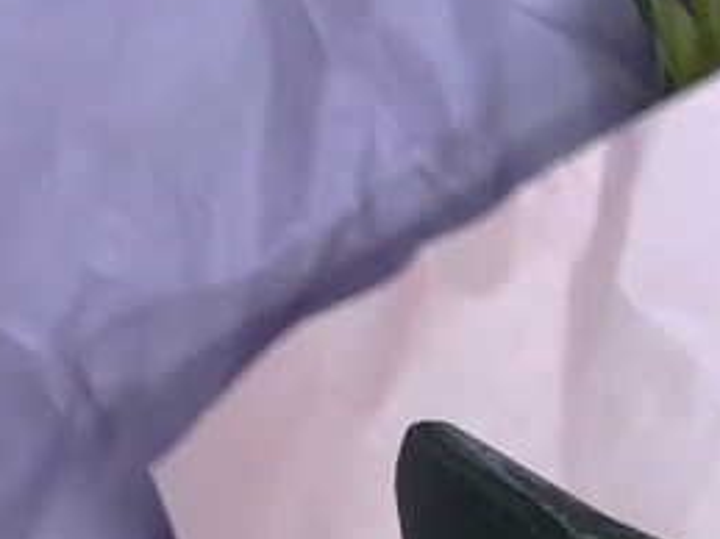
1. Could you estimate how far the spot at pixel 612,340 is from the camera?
About 11.7 inches.
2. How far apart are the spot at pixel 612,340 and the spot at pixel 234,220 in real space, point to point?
About 3.6 inches.
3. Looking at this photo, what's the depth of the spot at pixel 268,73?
About 11.9 inches.
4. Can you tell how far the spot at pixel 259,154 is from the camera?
About 11.9 inches.
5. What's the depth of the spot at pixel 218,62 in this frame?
About 11.8 inches.
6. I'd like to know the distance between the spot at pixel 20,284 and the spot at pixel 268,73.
About 3.2 inches.
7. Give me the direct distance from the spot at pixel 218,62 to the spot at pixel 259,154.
About 1.0 inches.
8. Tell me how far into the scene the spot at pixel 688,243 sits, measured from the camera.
About 11.5 inches.
